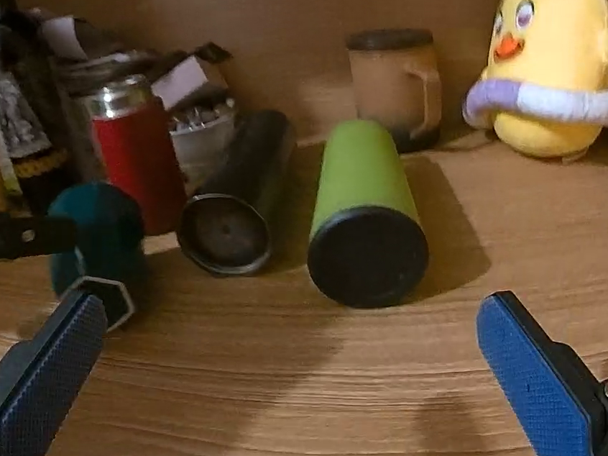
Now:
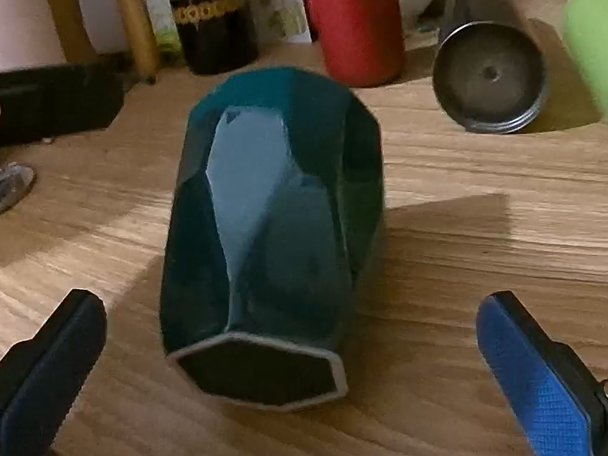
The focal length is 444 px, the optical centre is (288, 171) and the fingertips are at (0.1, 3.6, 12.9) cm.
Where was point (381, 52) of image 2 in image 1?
[159, 209]
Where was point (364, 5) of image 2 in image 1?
[141, 171]
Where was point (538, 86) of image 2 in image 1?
[266, 238]
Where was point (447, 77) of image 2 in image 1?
[195, 235]
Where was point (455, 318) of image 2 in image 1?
[161, 428]
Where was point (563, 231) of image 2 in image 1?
[258, 361]
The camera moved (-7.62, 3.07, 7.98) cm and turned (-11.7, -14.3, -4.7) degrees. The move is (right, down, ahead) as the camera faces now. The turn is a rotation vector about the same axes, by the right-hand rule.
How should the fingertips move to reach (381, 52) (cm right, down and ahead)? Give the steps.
Same point in image 1: (159, 209)
Lens distortion: too large to triangulate
Depth ≈ 29.3 cm
Right of the camera ≈ 6.4 cm
Down from the camera ≈ -8.2 cm
From the fingertips = (right, down, depth) - fingertips = (6.4, -8.2, 29.3) - (0.1, 3.6, 12.9) = (6.3, -11.8, 16.4) cm
Would the fingertips close on that exact spot? no
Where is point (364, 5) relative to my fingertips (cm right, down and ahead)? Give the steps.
Same point in image 1: (141, 171)
Lens distortion: too large to triangulate
Depth ≈ 27.3 cm
Right of the camera ≈ 5.0 cm
Down from the camera ≈ -10.9 cm
From the fingertips = (right, down, depth) - fingertips = (5.0, -10.9, 27.3) - (0.1, 3.6, 12.9) = (4.9, -14.5, 14.4) cm
Would the fingertips close on that exact spot? no
